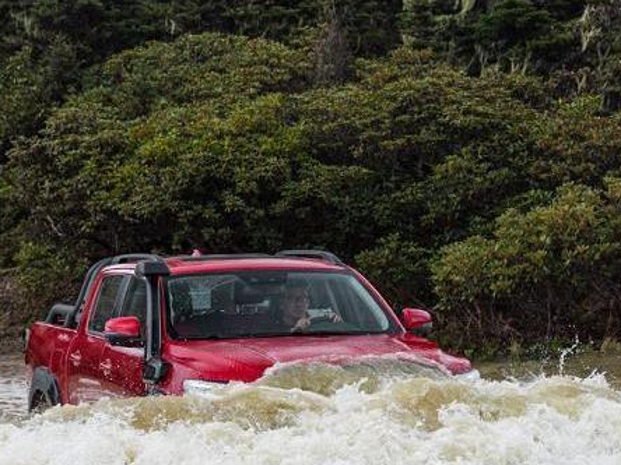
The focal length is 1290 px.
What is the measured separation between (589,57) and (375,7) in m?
8.03

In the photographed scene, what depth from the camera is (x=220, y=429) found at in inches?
331

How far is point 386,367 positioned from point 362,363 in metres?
0.18

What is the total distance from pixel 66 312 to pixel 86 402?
1.63 metres

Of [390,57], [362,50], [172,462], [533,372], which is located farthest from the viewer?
[362,50]

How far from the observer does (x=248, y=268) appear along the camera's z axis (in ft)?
31.9

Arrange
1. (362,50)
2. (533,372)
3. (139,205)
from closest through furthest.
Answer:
(533,372), (139,205), (362,50)

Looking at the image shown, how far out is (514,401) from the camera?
9.33 m

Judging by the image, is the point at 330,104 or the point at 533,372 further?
the point at 330,104

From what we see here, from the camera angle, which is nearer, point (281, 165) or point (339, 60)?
point (281, 165)

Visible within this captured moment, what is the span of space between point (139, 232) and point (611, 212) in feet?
29.5

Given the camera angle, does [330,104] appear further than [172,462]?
Yes

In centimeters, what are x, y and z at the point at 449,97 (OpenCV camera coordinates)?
(264, -257, 2451)

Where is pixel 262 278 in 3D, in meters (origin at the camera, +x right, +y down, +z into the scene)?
(-0.37, 0.35, 9.77)

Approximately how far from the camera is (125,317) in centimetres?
923

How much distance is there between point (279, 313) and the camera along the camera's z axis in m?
9.69

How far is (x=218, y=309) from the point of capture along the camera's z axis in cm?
962

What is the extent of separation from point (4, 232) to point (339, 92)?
38.5 ft

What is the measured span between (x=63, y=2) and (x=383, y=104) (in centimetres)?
1679

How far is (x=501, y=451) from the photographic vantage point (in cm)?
855

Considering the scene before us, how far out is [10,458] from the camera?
8.54m

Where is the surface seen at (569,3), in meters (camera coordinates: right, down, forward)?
(7.48, -6.61, 37.43)

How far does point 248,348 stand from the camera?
29.5 feet
